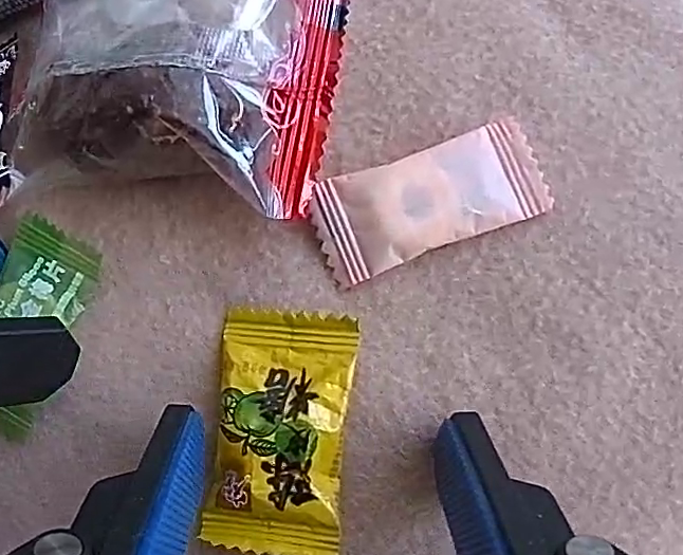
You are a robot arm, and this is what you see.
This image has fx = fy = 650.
Between the spot at pixel (382, 370) and the spot at pixel (564, 549), the one that lies farther from the camera is the spot at pixel (382, 370).
A straight line from the spot at pixel (237, 111) to the spot at pixel (382, 370) would be 58 mm long.
The depth at the spot at pixel (23, 16) is 150 mm.
